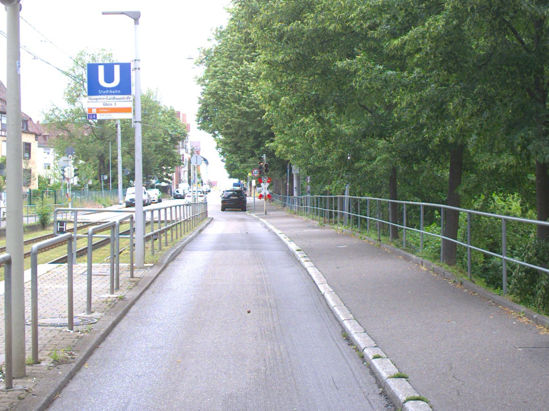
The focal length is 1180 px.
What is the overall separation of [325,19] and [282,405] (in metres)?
13.5

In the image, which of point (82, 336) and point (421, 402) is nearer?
point (421, 402)

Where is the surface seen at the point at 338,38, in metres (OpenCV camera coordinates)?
(1.19, -3.08, 21.87)

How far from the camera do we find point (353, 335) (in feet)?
39.2

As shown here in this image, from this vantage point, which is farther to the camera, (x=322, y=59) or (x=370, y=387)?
(x=322, y=59)

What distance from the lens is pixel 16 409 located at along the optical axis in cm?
769

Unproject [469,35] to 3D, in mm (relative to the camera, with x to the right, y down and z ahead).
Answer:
(2228, -1935, 13536)

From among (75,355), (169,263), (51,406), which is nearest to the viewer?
(51,406)

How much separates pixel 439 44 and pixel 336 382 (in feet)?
17.8

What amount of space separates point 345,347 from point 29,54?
4.26m

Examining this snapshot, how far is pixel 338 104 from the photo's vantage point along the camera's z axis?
22853mm

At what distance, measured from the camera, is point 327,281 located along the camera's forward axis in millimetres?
17007

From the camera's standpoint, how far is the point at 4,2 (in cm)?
823

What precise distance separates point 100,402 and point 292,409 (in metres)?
1.35

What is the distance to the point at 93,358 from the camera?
9.77m

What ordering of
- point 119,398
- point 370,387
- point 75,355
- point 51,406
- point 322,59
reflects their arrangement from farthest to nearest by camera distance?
point 322,59 → point 75,355 → point 370,387 → point 119,398 → point 51,406

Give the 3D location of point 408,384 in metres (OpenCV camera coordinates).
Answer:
(0.98, 1.30, 8.64)

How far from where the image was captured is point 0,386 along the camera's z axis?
333 inches

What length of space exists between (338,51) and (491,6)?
11.0m

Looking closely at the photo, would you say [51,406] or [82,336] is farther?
[82,336]

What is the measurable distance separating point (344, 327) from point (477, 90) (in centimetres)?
365

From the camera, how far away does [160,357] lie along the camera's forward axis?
10294 mm

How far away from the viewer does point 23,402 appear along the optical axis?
793 cm
